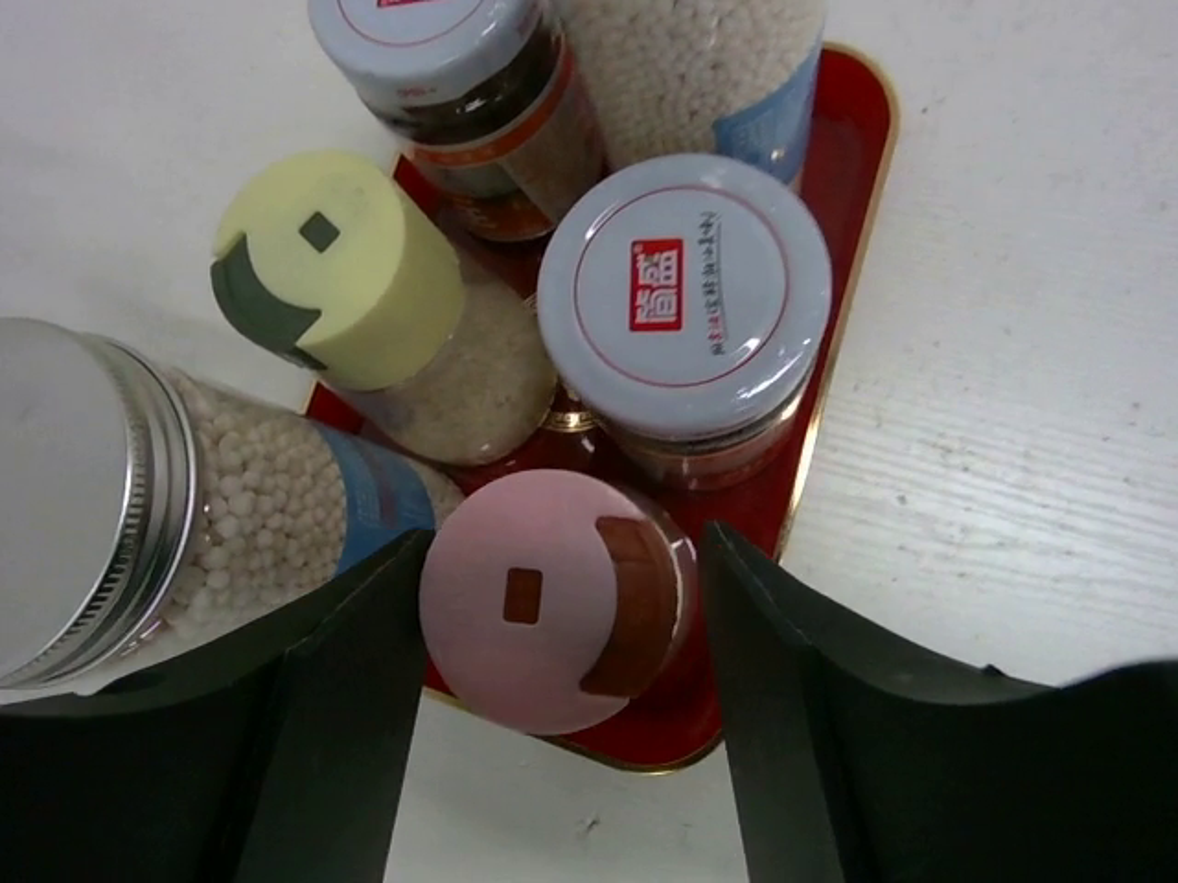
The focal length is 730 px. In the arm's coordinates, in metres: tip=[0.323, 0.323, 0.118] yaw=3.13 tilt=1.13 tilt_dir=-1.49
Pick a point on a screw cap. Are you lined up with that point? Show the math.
Screw cap: pixel (83, 495)
Where the gripper would land if it went straight down: (568, 541)
Error right in the image ≈ -0.059 m
Error up in the image ≈ 0.002 m
Image right, in the arm's axes = (cos(yaw), sin(yaw)) = (cos(3.13), sin(3.13)) = (-1.000, 0.012)
Image up, in the arm's axes = (-sin(yaw), cos(yaw)) = (-0.012, -1.000)
Move = error right · image right + error up · image up = -0.059 · (-1.000, 0.012) + 0.002 · (-0.012, -1.000) = (0.059, -0.003) m
New position = tip + move = (0.323, 0.323) + (0.059, -0.003) = (0.382, 0.320) m
Distance to move = √(0.059² + (-0.003)²) = 0.059 m
Lined up (within 0.02 m)? 0.059 ≥ 0.02, so no
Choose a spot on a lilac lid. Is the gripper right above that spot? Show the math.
Lilac lid: pixel (685, 295)
Where the gripper would land if it went straight down: (568, 541)
Error right in the image ≈ 0.027 m
Error up in the image ≈ 0.048 m
Image right, in the arm's axes = (cos(yaw), sin(yaw)) = (cos(3.13), sin(3.13)) = (-1.000, 0.012)
Image up, in the arm's axes = (-sin(yaw), cos(yaw)) = (-0.012, -1.000)
Move = error right · image right + error up · image up = 0.027 · (-1.000, 0.012) + 0.048 · (-0.012, -1.000) = (-0.028, -0.048) m
New position = tip + move = (0.323, 0.323) + (-0.028, -0.048) = (0.295, 0.275) m
Distance to move = √((-0.028)² + (-0.048)²) = 0.056 m
Lined up (within 0.02 m)? 0.056 ≥ 0.02, so no
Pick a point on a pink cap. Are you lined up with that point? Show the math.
Pink cap: pixel (534, 644)
Where the gripper would land if it went straight down: (568, 541)
Error right in the image ≈ 0.002 m
Error up in the image ≈ -0.020 m
Image right, in the arm's axes = (cos(yaw), sin(yaw)) = (cos(3.13), sin(3.13)) = (-1.000, 0.012)
Image up, in the arm's axes = (-sin(yaw), cos(yaw)) = (-0.012, -1.000)
Move = error right · image right + error up · image up = 0.002 · (-1.000, 0.012) + (-0.020) · (-0.012, -1.000) = (-0.002, 0.020) m
New position = tip + move = (0.323, 0.323) + (-0.002, 0.020) = (0.321, 0.343) m
Distance to move = √((-0.002)² + 0.020²) = 0.02010 m
Lined up (within 0.02 m)? 0.02010 ≥ 0.02, so no
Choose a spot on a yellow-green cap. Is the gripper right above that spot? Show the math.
Yellow-green cap: pixel (350, 276)
Where the gripper would land if it went straight down: (568, 541)
Error right in the image ≈ -0.042 m
Error up in the image ≈ 0.056 m
Image right, in the arm's axes = (cos(yaw), sin(yaw)) = (cos(3.13), sin(3.13)) = (-1.000, 0.012)
Image up, in the arm's axes = (-sin(yaw), cos(yaw)) = (-0.012, -1.000)
Move = error right · image right + error up · image up = -0.042 · (-1.000, 0.012) + 0.056 · (-0.012, -1.000) = (0.041, -0.057) m
New position = tip + move = (0.323, 0.323) + (0.041, -0.057) = (0.364, 0.266) m
Distance to move = √(0.041² + (-0.057)²) = 0.070 m
Lined up (within 0.02 m)? 0.070 ≥ 0.02, so no
